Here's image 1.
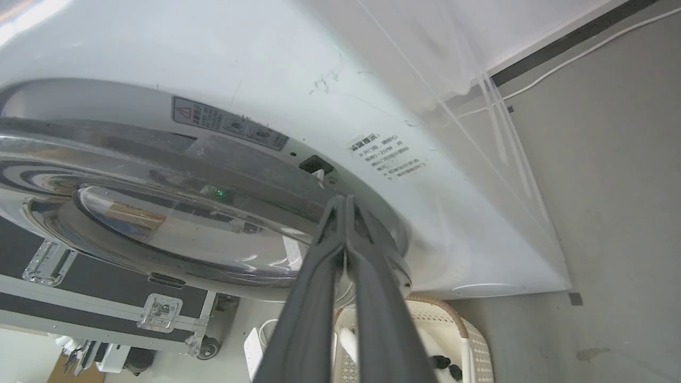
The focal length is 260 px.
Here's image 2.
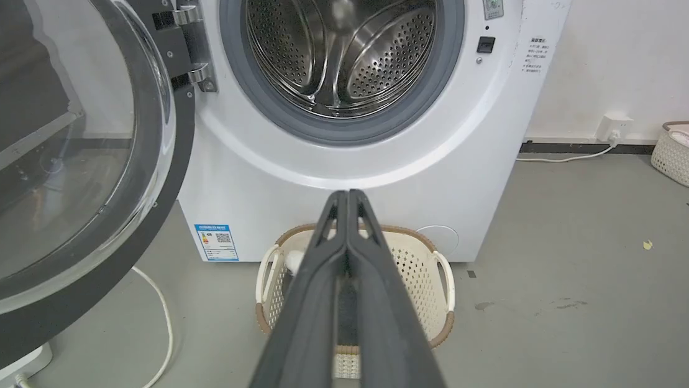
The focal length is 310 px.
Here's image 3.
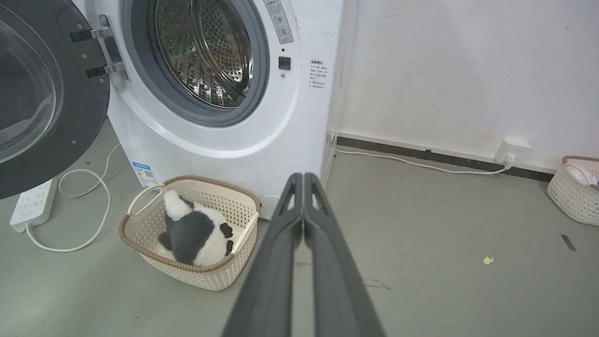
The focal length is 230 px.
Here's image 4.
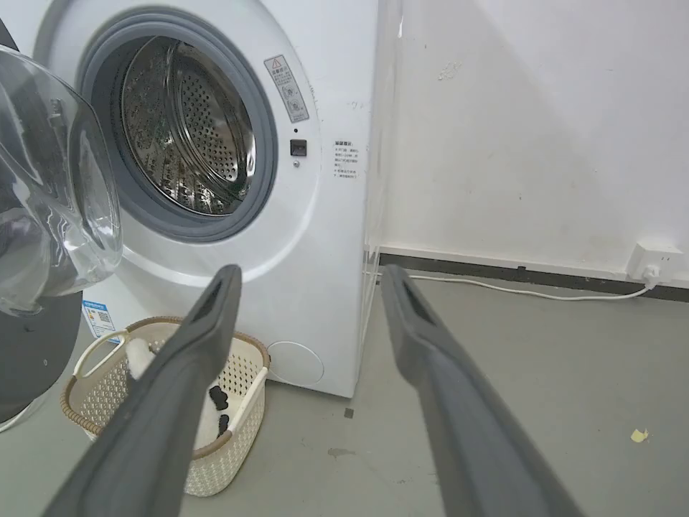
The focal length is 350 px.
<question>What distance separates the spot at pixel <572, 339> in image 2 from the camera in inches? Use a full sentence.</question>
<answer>The camera is separated from the spot at pixel <572, 339> in image 2 by 22.1 in.</answer>
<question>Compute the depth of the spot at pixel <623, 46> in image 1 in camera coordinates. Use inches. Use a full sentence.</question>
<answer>The depth of the spot at pixel <623, 46> in image 1 is 20.2 in.</answer>
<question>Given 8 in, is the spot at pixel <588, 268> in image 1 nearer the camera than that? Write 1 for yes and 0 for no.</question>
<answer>0</answer>
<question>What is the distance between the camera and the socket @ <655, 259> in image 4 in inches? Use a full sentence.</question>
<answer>The depth at the socket @ <655, 259> in image 4 is 36.8 in.</answer>
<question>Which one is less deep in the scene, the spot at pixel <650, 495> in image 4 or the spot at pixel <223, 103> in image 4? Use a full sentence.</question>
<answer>Of the two, the spot at pixel <650, 495> in image 4 and the spot at pixel <223, 103> in image 4, the one nearest the camera is the spot at pixel <650, 495> in image 4.</answer>
